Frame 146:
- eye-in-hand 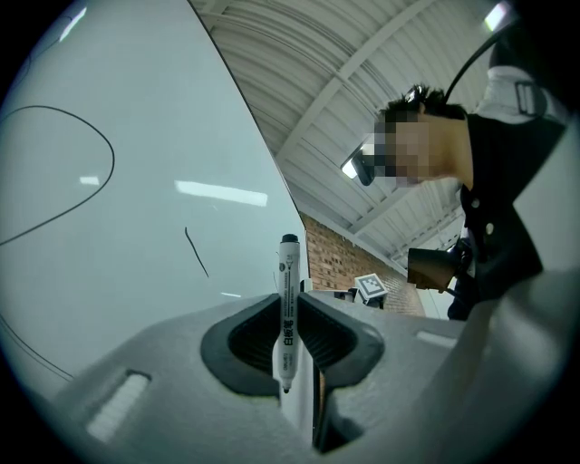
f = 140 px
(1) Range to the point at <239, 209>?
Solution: 203 mm
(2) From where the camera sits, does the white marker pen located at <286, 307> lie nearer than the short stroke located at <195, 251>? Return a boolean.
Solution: true
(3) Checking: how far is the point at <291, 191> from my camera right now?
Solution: 1833 mm
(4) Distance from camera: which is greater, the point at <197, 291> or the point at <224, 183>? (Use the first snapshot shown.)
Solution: the point at <224, 183>
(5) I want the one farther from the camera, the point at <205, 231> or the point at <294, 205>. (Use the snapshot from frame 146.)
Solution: the point at <294, 205>
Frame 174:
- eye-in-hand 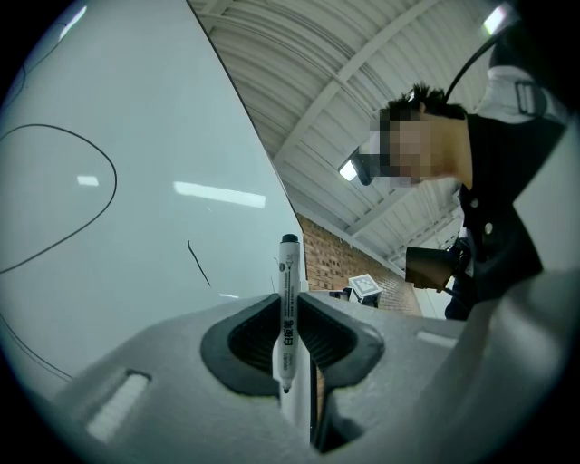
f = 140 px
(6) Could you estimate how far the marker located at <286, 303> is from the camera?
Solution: 93 mm
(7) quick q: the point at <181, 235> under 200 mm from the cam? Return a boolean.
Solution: true
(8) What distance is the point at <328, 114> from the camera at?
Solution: 1141 mm
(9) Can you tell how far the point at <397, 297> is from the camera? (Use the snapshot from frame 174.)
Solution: 2135 mm
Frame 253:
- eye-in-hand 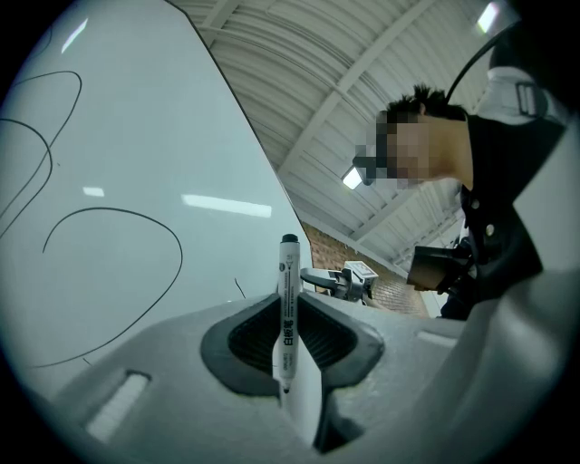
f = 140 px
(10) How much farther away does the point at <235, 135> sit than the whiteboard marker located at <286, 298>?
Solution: 168 mm
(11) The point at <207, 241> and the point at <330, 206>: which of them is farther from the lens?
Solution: the point at <330, 206>
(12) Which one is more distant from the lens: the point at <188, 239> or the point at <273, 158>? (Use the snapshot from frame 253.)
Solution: the point at <273, 158>
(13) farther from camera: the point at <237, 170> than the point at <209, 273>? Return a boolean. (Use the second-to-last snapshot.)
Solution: true
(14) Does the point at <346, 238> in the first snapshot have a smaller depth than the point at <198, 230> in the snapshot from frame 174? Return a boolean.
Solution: false
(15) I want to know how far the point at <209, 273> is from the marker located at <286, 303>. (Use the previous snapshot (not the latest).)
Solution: 94 mm
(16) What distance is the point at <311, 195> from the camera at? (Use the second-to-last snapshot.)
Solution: 1862 mm
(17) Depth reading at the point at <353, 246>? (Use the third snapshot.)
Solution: 2047 mm
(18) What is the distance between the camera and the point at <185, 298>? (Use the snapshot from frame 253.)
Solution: 97 mm
